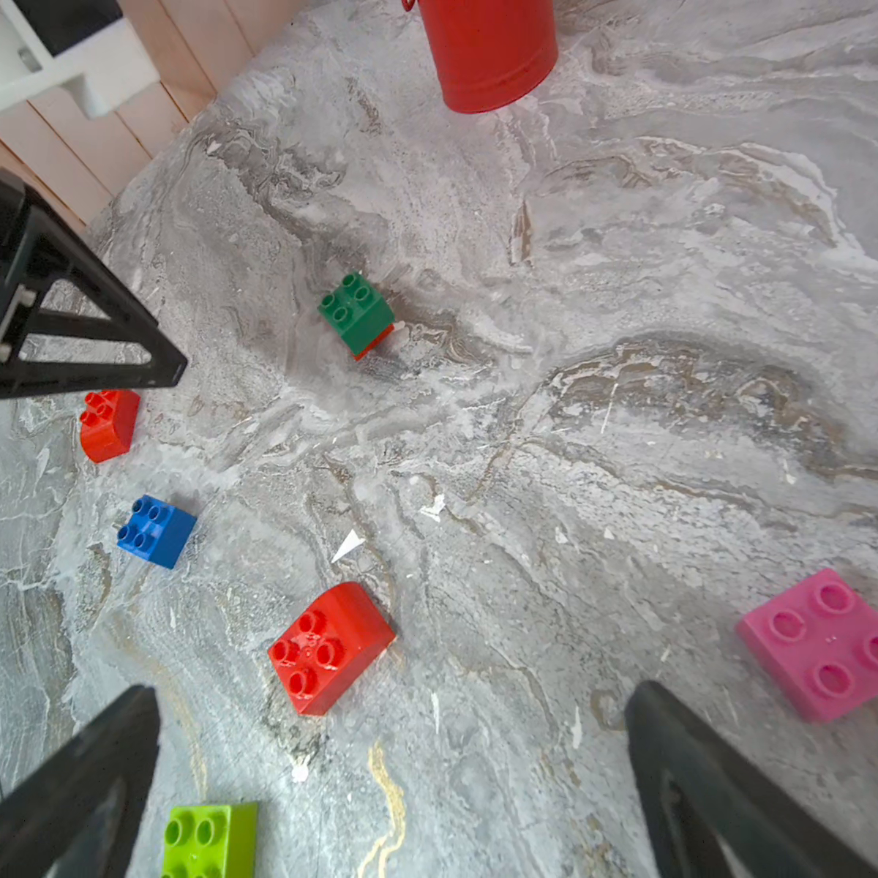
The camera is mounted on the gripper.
Question: Up or down, going by the wrist camera, to point the end effector at the lime green brick at column 212, row 833? Answer in a sentence.
Answer: To aim directly at the lime green brick at column 212, row 833, the end effector must shift, in its own camera frame, down.

Question: If the end effector travels 90 millimetres straight along where it's pointed, does it stop short of the lime green brick at column 212, row 833? Write 1 for yes and 0 for no.
Answer: 0

Question: In the photo, does the square pink brick at column 816, row 635 appear to the left of the hand? Write 1 for yes and 0 for no.
Answer: 0

Question: what's the side-to-side gap from the fingers to the lime green brick at column 212, row 833
Use mm. Answer in a sentence.
Answer: The lateral offset of the lime green brick at column 212, row 833 from the gripper fingertips is 75 millimetres to the left.

